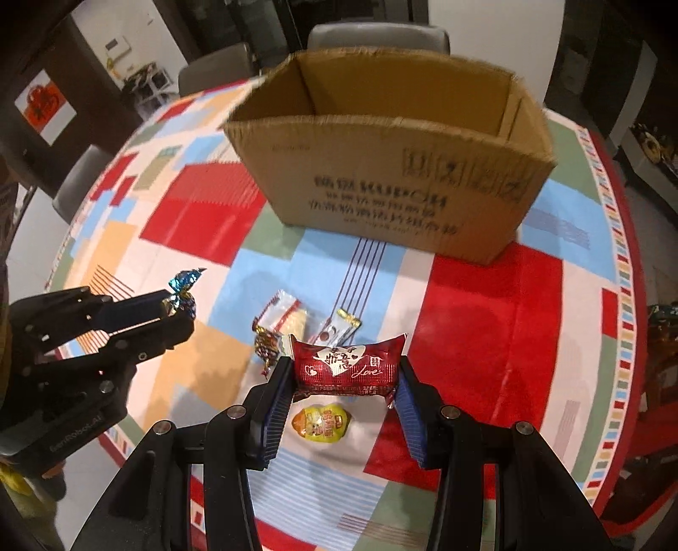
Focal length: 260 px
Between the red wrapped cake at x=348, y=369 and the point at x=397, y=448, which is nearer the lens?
red wrapped cake at x=348, y=369
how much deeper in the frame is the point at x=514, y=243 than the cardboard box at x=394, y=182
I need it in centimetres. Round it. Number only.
7
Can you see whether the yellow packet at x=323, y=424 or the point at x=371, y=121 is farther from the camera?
yellow packet at x=323, y=424
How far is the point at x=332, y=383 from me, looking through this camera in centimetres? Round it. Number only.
11
